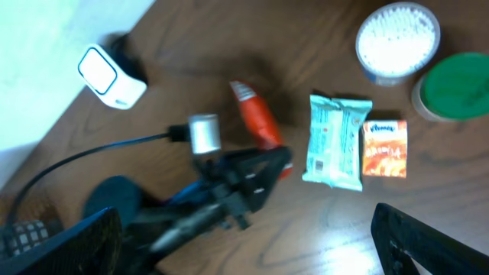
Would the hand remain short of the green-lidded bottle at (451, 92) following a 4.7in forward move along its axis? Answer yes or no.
Yes
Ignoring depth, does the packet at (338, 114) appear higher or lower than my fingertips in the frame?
Higher
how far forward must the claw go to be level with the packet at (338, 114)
Around 26.3cm
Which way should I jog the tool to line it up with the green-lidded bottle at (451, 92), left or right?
Right
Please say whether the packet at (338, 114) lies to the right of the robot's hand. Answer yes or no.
Yes
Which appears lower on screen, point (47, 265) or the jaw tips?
Point (47, 265)
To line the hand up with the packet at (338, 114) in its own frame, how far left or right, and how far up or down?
Right 13.6cm, then down 4.8cm
